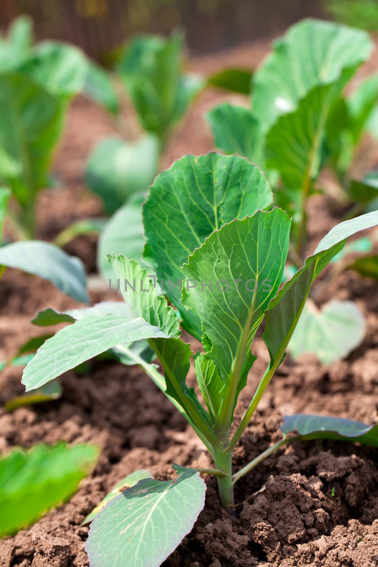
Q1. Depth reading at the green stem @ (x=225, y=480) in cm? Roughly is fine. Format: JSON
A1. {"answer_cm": 44}

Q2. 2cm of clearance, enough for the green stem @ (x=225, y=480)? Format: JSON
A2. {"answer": true}

